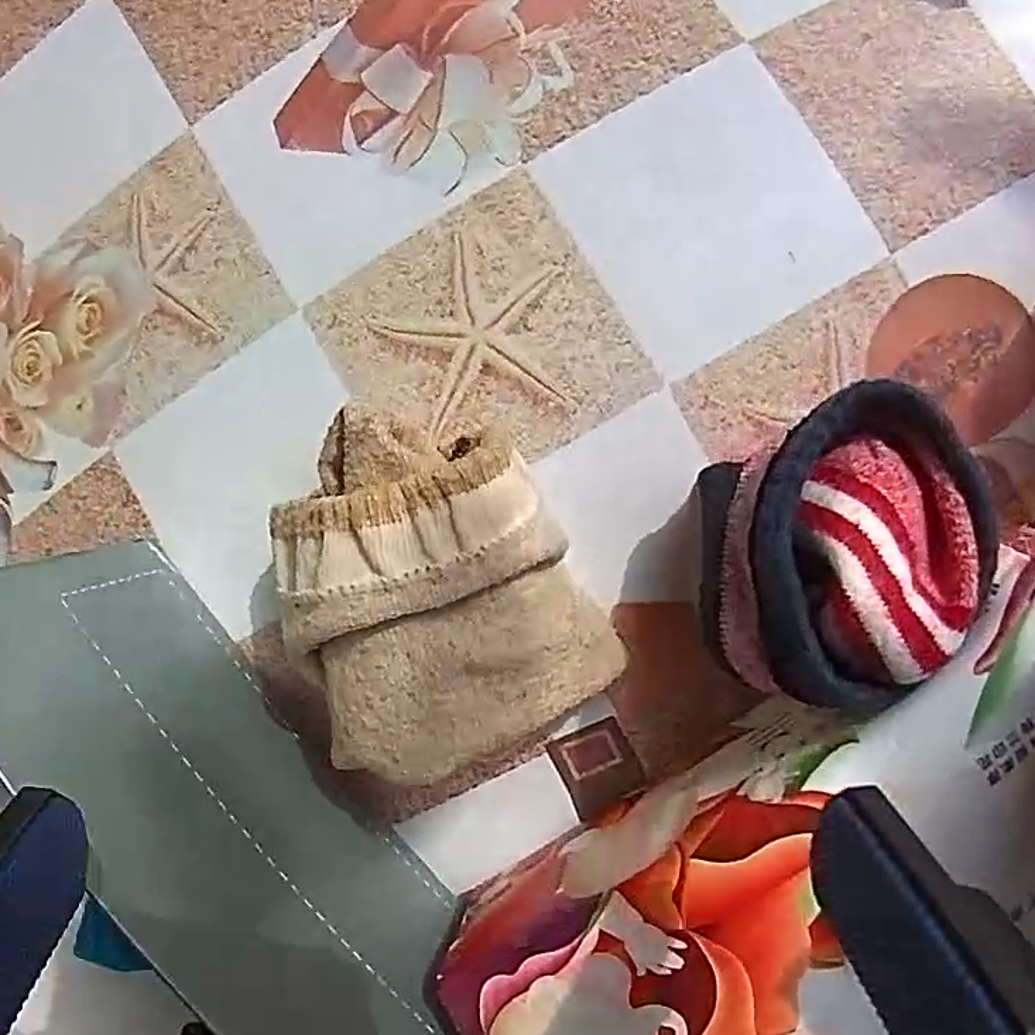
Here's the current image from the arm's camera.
[request] Could a parallel gripper set to 0.08 m close around the beige cloth at pixel 434,607? Reply YES or NO.
[reply] YES
